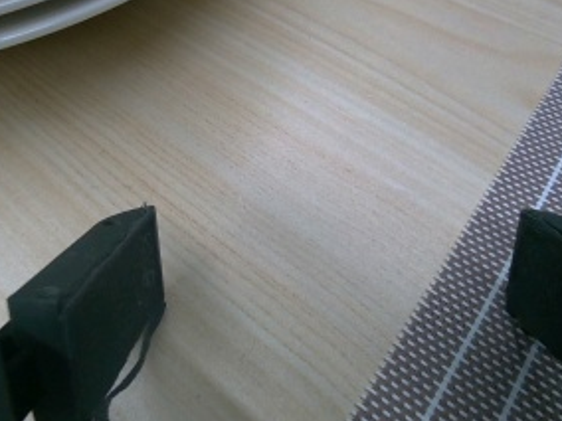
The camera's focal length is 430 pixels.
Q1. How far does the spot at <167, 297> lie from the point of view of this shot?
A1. It's about 0.103 metres away.

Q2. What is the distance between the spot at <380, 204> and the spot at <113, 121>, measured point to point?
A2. About 0.081 metres.

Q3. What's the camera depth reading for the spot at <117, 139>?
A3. Looks like 0.125 metres.

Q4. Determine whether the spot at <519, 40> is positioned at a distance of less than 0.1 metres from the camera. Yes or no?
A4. No.

